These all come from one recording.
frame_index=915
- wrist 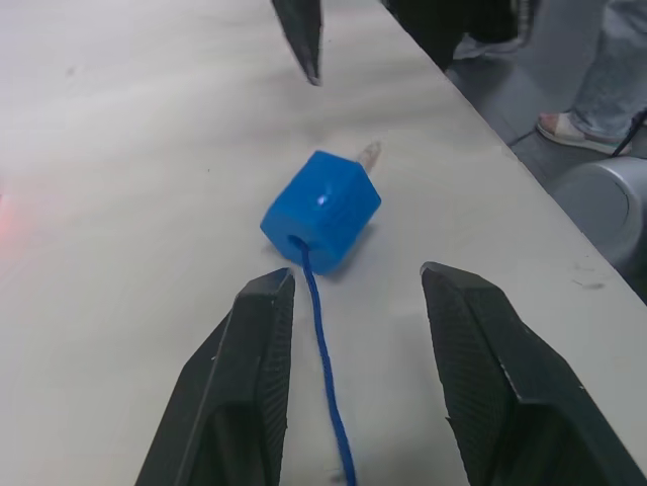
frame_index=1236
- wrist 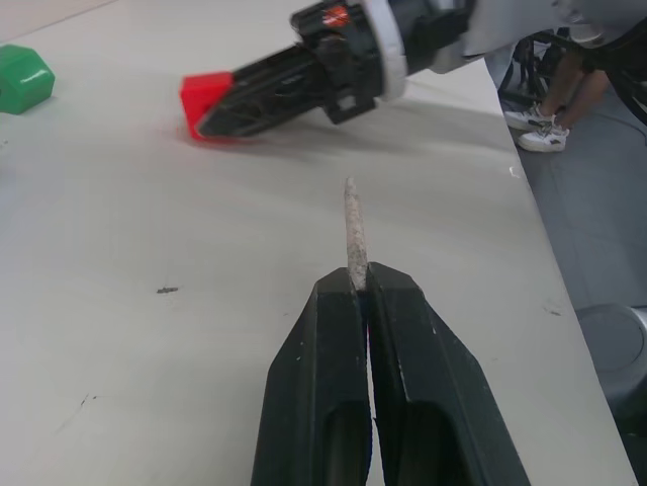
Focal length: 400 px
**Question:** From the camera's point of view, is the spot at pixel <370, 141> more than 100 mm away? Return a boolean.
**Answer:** True

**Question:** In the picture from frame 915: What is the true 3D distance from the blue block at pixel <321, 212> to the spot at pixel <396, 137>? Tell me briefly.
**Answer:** It's about 76 mm.

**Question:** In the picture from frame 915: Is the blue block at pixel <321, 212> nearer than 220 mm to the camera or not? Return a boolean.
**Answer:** True

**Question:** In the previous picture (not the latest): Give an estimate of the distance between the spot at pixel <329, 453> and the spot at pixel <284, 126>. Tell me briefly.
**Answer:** Somewhere around 141 mm.

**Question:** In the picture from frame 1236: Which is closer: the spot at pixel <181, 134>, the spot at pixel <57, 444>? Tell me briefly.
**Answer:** The spot at pixel <57, 444>, it seems.

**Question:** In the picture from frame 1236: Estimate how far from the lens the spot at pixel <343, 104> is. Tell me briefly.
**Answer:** It's about 219 mm away.

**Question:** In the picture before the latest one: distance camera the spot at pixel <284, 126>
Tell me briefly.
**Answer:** Approximately 189 mm.

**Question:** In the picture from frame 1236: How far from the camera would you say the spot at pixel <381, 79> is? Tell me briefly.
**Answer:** 210 mm from the camera.

